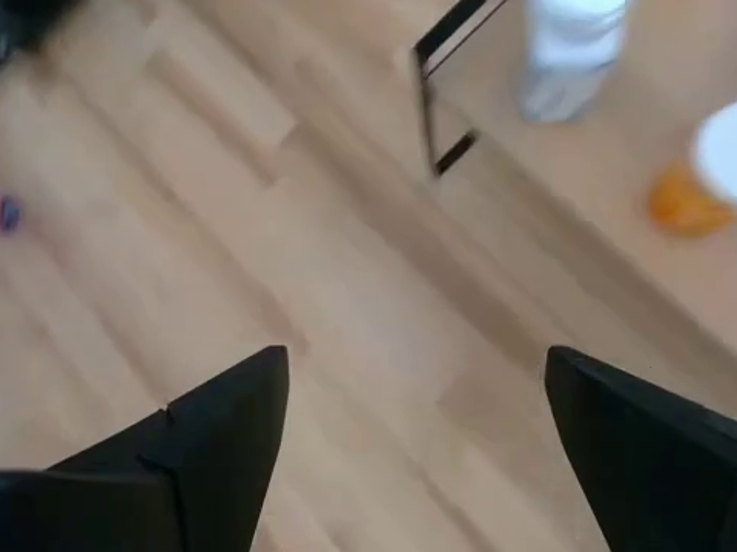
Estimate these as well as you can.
Estimate how far from the lens point 410,200 is. approx. 440 millimetres
Where along the depth axis is point 461,331, counting from the camera? approx. 414 millimetres
Check whether the distance from the camera to point 275,266 exceeds 800 millimetres. Answer yes or no. no
Is point 576,238 farther from the camera than point 734,118? Answer yes or no. yes
what's the real distance point 275,266 to point 430,296 approx. 143 millimetres
